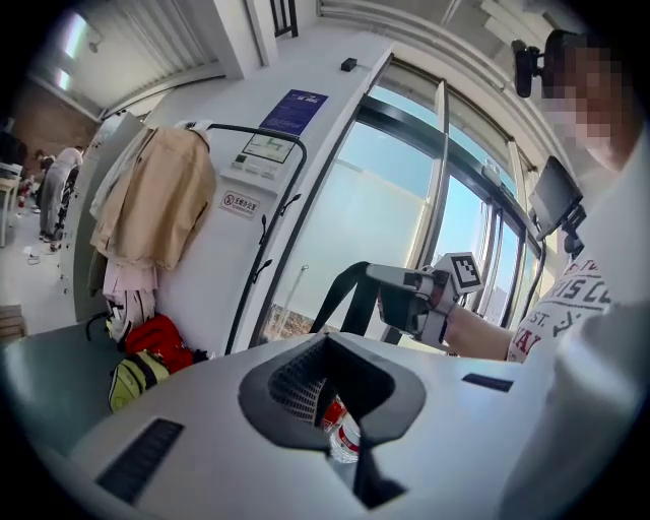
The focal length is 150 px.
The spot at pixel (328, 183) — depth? 114.3 cm
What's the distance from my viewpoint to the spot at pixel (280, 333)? 130.4 cm
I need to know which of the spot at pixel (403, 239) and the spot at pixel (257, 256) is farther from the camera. The spot at pixel (403, 239)
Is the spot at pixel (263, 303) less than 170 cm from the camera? Yes
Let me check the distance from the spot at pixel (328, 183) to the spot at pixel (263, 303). 103.7 cm
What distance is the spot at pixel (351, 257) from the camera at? 114.7 cm
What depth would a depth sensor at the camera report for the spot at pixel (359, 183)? 115.7 cm
